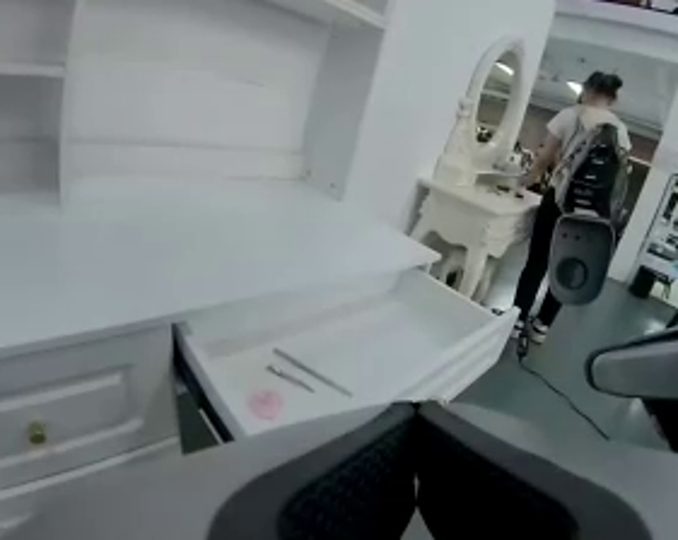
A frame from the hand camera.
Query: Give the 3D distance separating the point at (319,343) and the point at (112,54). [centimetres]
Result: 79.8 centimetres
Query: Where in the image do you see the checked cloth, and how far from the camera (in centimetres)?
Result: This photo doesn't show any checked cloth.
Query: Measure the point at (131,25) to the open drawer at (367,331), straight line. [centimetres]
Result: 87.9 centimetres
